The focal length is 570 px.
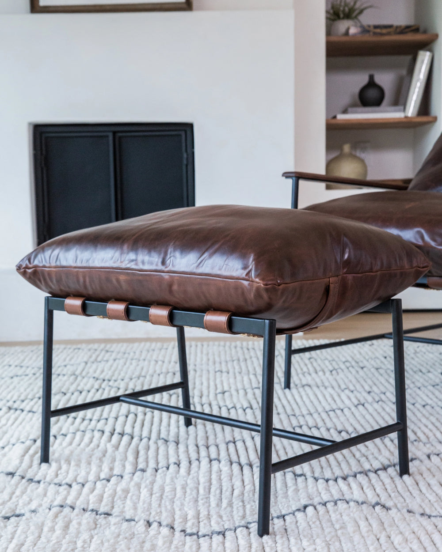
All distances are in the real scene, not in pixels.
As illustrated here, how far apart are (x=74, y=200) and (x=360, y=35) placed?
5.25 feet

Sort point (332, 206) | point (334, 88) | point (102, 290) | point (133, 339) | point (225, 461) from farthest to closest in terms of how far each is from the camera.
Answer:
point (334, 88), point (133, 339), point (332, 206), point (225, 461), point (102, 290)

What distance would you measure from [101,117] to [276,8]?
940 millimetres

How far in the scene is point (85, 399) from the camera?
4.95 ft

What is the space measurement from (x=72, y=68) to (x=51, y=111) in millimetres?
208

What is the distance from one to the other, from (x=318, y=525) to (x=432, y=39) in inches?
104

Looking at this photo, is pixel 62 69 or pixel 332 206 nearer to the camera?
pixel 332 206

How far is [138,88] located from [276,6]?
2.44 feet

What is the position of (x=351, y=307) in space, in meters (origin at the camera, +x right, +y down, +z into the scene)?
(0.20, 0.05, 0.86)

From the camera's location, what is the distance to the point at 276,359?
6.29 feet

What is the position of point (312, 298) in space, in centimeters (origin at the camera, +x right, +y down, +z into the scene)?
(12, 3, 77)

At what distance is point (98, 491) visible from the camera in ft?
3.19

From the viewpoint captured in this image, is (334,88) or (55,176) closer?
(55,176)

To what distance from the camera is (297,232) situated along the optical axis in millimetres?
792

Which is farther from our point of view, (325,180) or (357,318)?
(357,318)

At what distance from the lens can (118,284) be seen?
0.89m

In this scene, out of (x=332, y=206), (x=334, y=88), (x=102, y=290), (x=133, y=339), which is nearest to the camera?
(x=102, y=290)

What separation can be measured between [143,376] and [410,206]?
0.92 meters

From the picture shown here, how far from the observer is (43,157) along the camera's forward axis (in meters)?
2.57

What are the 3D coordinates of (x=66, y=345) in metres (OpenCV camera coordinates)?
(-0.61, 0.27, 2.22)

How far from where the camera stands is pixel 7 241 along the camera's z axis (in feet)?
8.25

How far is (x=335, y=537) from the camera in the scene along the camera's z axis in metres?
0.82

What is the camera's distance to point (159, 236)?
859 mm
